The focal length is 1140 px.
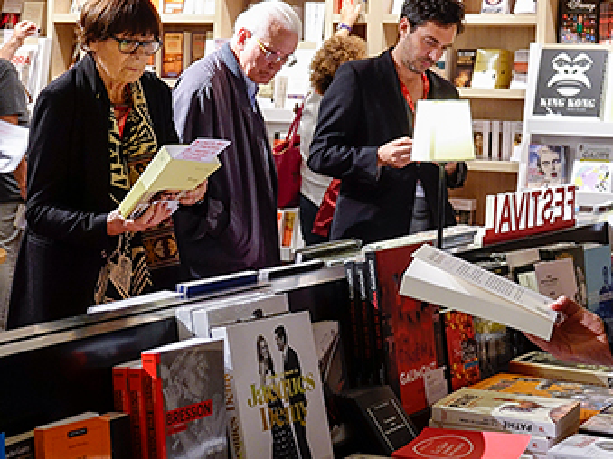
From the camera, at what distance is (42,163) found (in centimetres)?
276

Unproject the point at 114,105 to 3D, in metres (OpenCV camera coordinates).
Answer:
(-0.50, -0.32, 2.92)

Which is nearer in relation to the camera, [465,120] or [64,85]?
[64,85]

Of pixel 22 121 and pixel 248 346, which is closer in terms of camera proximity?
pixel 248 346

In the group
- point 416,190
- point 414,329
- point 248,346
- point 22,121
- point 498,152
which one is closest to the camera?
point 248,346

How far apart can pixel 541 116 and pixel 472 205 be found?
1.06m

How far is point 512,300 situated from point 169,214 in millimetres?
1083

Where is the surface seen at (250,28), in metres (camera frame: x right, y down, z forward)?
(-0.17, -0.62, 3.50)

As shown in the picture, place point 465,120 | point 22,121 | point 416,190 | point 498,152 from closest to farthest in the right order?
point 465,120, point 416,190, point 22,121, point 498,152

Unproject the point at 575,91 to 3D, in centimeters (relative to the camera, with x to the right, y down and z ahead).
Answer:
(138, -71, 591)

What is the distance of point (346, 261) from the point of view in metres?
2.52

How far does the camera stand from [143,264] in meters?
2.87

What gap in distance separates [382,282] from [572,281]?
964 mm

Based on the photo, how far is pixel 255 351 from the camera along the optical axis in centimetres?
203

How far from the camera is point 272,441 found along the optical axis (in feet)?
6.69

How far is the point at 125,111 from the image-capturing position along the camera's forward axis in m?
2.94

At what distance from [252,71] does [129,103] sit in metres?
0.66

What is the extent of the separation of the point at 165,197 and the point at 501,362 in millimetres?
985

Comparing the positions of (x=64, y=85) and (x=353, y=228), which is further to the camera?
(x=353, y=228)

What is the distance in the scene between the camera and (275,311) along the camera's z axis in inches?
84.5

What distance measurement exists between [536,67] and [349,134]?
240 cm

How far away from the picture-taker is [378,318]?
2436 millimetres

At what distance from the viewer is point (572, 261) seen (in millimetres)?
3268
